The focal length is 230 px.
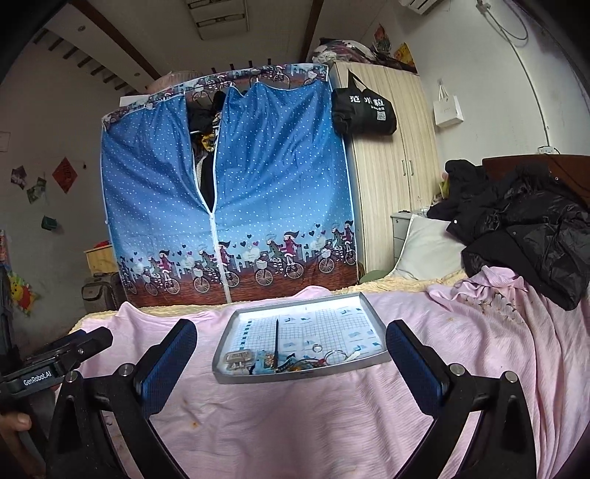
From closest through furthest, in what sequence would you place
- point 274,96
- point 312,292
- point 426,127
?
point 312,292 → point 274,96 → point 426,127

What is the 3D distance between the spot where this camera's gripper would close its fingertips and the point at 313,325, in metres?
0.430

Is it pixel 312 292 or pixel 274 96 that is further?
pixel 274 96

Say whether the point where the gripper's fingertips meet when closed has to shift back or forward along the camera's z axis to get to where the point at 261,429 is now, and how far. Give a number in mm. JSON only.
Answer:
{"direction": "forward", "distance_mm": 135}

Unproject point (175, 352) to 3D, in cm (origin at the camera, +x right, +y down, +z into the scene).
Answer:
(-5.0, 4.1, 8.2)

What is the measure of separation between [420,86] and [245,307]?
1825 mm

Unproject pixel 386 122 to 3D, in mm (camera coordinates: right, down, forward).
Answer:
(525, -739, 1012)

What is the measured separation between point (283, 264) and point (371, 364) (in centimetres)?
90.1

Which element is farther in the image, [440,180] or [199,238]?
[440,180]

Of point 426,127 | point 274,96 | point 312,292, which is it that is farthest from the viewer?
point 426,127

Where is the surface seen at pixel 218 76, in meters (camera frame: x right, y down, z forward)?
(-0.437, -1.089, 0.991)

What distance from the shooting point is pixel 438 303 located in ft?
1.694

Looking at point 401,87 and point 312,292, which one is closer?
point 312,292

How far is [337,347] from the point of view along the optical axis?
0.443 meters

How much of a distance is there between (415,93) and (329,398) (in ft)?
5.890

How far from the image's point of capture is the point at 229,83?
1021 mm

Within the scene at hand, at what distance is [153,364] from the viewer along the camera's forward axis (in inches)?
2.65

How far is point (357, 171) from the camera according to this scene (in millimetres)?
1226

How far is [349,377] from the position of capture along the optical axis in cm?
35.8

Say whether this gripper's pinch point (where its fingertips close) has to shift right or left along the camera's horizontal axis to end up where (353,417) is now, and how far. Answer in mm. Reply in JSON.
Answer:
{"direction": "right", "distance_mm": 91}

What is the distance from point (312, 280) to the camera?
128.5cm

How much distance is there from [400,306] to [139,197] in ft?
4.586

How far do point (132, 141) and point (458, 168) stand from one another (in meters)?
1.864

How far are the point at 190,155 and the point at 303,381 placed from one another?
1.237 meters

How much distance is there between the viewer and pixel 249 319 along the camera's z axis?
23.85 inches

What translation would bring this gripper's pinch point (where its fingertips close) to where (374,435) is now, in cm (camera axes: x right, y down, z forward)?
(11.3, 21.0, 9.5)

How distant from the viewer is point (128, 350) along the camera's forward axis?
433 millimetres
